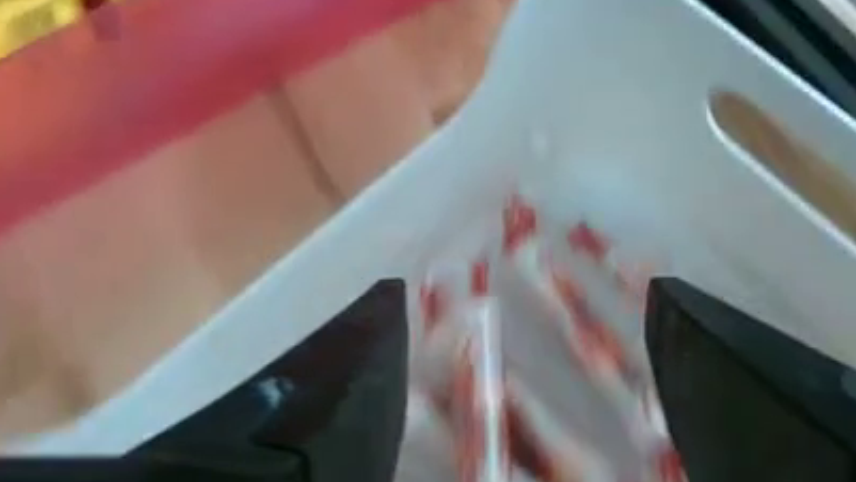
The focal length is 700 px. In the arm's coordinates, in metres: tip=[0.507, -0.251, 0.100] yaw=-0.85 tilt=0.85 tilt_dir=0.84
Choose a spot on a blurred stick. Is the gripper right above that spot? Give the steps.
Blurred stick: at (487, 406)
Where the gripper would land: (564, 414)
Error right in the picture ≈ -0.020 m
Error up in the picture ≈ 0.003 m
Picture right, in the arm's axes = (cos(yaw), sin(yaw)) = (cos(-0.85), sin(-0.85)) = (0.660, -0.751)
Picture up, in the arm's axes = (-sin(yaw), cos(yaw)) = (0.751, 0.660)
Move = error right × picture right + error up × picture up = -0.020 × (0.660, -0.751) + 0.003 × (0.751, 0.660) = (-0.011, 0.017) m
New position = tip + move = (0.507, -0.251) + (-0.011, 0.017) = (0.496, -0.234) m
Length of the move = √((-0.011)² + 0.017²) = 0.02025 m
Lined up (within 0.02 m)? 0.02025 ≥ 0.02, so no
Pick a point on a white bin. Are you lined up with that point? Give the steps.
White bin: at (699, 225)
Where the gripper would land: (564, 414)
Error right in the picture ≈ 0.040 m
Error up in the picture ≈ 0.049 m
Picture right, in the arm's axes = (cos(yaw), sin(yaw)) = (cos(-0.85), sin(-0.85)) = (0.660, -0.751)
Picture up, in the arm's axes = (-sin(yaw), cos(yaw)) = (0.751, 0.660)
Move = error right × picture right + error up × picture up = 0.040 × (0.660, -0.751) + 0.049 × (0.751, 0.660) = (0.063, 0.002) m
New position = tip + move = (0.507, -0.251) + (0.063, 0.002) = (0.570, -0.249) m
Length of the move = √(0.063² + 0.002²) = 0.063 m
Lined up (within 0.02 m)? 0.063 ≥ 0.02, so no
